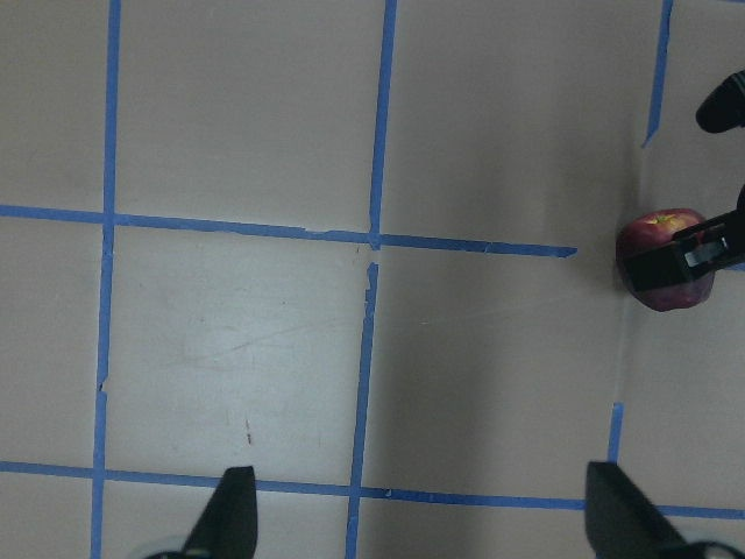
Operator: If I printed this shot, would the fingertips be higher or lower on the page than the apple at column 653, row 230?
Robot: lower
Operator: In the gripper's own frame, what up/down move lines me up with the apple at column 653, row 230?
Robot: 68 mm up
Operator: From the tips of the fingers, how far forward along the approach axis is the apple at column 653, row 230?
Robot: around 287 mm
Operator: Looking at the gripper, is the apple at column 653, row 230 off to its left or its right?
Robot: right
